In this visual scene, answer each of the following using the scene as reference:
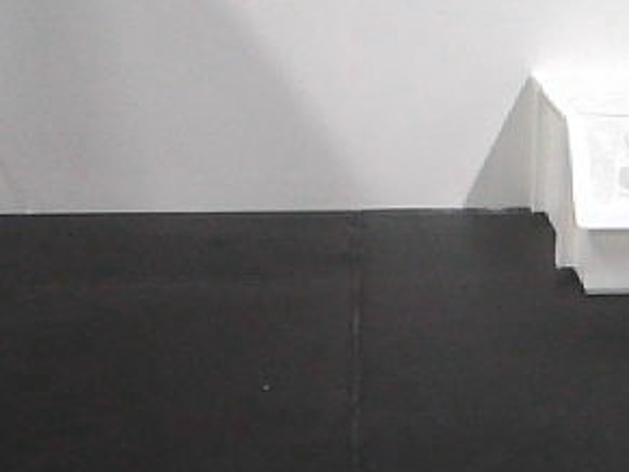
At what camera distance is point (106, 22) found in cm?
86.9

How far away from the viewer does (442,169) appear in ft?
2.938

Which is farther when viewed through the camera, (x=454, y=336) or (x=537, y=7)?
(x=537, y=7)

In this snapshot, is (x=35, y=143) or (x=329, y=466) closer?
(x=329, y=466)

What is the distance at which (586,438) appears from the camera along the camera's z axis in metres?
0.518

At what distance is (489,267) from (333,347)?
0.174 metres

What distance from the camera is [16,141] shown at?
0.901 meters

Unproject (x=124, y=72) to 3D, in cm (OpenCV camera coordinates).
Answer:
(-15.3, -13.1, 88.1)

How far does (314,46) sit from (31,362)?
1.208ft

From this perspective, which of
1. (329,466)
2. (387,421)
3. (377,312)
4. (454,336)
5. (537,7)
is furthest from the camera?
(537,7)

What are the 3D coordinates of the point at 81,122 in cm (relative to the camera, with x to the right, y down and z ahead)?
(-19.0, -9.2, 89.4)

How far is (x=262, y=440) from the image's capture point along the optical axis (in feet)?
1.731

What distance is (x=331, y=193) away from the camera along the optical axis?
90.4cm

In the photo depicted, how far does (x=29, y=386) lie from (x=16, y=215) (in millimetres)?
341

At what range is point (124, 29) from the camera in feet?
2.854

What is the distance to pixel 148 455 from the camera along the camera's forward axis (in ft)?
1.700

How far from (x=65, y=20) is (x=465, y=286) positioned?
15.43 inches

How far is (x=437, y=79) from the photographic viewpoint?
0.871m

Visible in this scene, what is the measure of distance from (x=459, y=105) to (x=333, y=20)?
122 mm

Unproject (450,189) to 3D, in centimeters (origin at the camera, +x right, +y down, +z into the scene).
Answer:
(11.6, -3.9, 90.0)

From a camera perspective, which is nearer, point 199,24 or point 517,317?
point 517,317

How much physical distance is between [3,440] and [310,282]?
260 millimetres

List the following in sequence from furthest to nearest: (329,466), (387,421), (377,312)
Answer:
(377,312) → (387,421) → (329,466)
